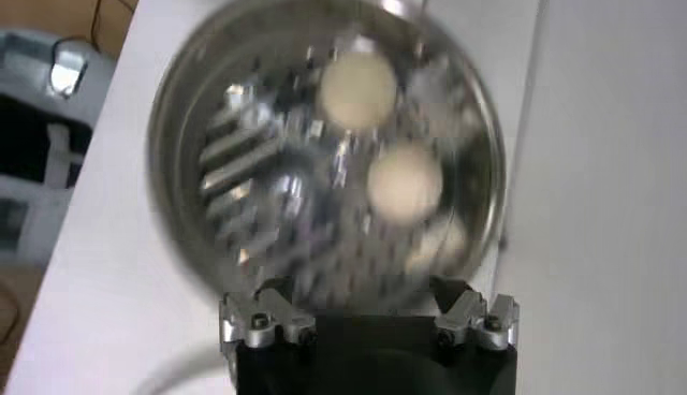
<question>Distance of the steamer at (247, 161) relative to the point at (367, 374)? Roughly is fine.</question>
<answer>25 centimetres</answer>
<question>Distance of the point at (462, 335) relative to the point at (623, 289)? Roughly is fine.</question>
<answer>66 centimetres</answer>
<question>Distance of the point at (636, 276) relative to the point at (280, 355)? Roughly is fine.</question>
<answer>74 centimetres</answer>
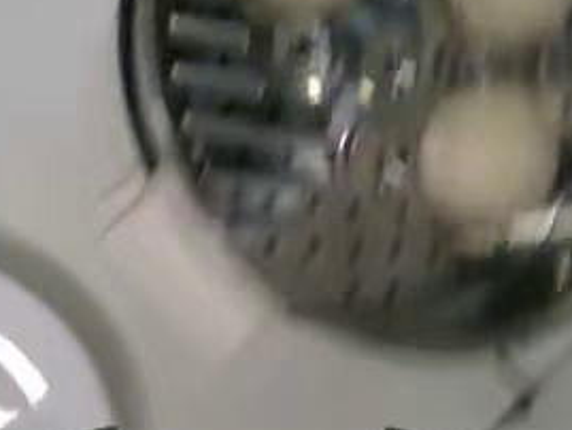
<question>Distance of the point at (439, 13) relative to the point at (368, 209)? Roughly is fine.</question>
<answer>11 centimetres</answer>
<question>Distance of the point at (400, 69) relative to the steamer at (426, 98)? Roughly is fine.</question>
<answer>2 centimetres</answer>
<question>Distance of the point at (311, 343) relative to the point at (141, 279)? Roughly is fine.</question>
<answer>14 centimetres</answer>
